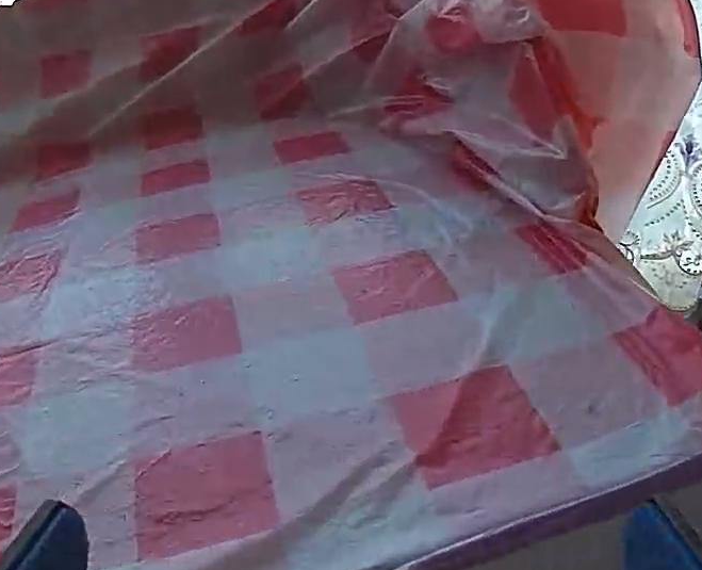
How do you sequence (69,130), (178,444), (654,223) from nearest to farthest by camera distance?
(178,444), (69,130), (654,223)

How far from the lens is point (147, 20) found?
0.63 meters

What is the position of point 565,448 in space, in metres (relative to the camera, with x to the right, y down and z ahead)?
(0.085, 0.064, 0.245)

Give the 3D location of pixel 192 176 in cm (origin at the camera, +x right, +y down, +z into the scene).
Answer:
(-12.7, -8.8, 51.4)

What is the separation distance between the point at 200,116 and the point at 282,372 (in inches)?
15.31

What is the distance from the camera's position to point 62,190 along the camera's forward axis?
0.53m

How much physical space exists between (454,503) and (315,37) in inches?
18.95

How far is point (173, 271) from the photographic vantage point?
1.284 feet

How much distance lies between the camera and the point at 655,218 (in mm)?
1078

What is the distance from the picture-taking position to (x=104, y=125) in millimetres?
603

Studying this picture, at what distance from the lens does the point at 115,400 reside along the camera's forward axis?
297 mm

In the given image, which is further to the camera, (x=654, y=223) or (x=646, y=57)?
(x=654, y=223)

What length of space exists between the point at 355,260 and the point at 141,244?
15.2cm

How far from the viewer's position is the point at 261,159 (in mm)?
527

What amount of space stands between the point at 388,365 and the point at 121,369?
0.13 metres

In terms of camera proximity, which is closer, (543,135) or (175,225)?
(543,135)

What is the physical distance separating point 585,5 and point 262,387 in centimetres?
29.5

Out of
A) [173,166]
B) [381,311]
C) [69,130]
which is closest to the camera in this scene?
[381,311]

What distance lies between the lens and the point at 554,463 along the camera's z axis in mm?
239

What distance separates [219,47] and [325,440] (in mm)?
469

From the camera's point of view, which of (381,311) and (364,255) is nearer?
(381,311)

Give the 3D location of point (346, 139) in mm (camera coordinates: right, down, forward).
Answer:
(-4, -122, 542)

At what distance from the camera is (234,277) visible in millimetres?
376
